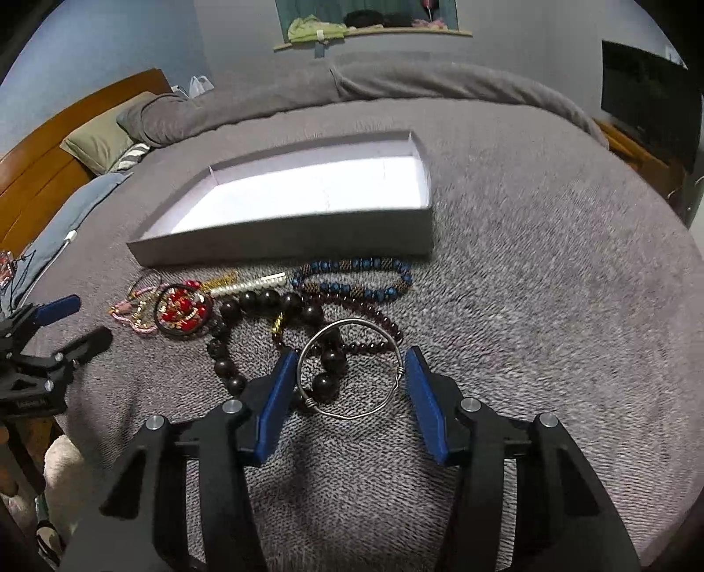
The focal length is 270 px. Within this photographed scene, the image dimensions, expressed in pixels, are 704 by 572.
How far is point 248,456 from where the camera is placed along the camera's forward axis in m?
0.060

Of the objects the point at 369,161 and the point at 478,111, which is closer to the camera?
the point at 369,161

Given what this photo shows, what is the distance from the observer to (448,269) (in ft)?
0.548

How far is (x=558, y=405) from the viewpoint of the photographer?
0.355 feet

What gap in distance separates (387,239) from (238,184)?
26.5cm

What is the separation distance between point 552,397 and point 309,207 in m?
0.246

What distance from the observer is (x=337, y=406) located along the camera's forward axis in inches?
5.37

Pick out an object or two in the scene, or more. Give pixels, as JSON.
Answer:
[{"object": "dark bead bracelet", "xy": [229, 308]}, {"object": "silver bangle", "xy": [304, 352]}, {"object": "wooden headboard", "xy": [40, 154]}, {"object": "blue bead bracelet", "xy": [352, 266]}]

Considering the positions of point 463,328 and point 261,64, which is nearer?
point 463,328

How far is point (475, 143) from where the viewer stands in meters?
0.312

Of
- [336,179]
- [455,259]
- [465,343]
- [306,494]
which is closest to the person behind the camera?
[306,494]

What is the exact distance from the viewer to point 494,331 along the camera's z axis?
140 millimetres

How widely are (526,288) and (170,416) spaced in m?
0.253

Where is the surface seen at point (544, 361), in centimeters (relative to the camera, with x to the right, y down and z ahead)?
(11.4, 4.3, 12.4)

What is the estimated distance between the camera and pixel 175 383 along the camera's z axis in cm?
15.6

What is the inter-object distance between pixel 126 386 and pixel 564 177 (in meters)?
0.493

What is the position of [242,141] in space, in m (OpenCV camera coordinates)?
(-0.249, -0.345, 0.536)

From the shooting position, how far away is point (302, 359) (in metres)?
0.149
